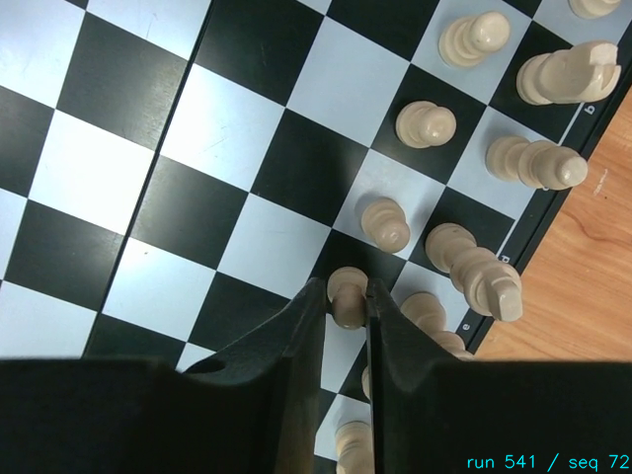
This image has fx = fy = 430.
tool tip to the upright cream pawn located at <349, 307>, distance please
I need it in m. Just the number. 0.010
